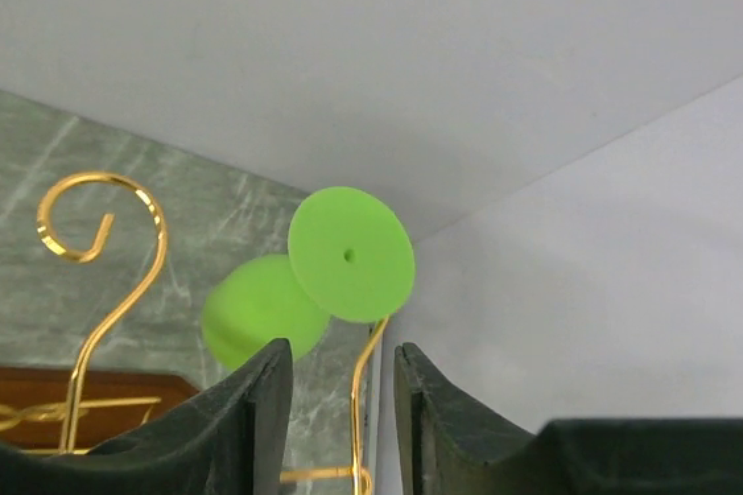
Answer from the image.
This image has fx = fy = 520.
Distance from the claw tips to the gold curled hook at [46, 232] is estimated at 5.1 inches.
